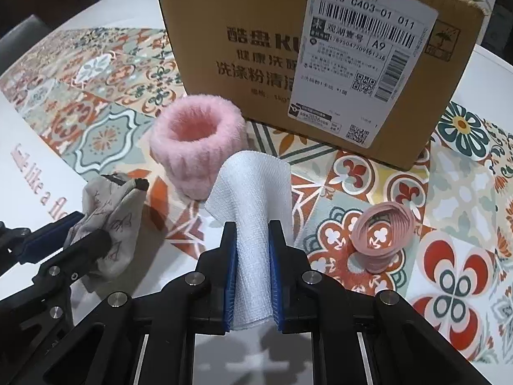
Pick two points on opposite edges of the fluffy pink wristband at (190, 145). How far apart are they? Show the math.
Actual size ≈ 7.1 cm
Edge pixels: (167, 175), (228, 100)
Apparent size = √((228 − 167)² + (175 − 100)²) = 97 px
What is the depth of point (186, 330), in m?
0.057
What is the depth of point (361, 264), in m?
0.156
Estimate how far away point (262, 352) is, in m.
0.128
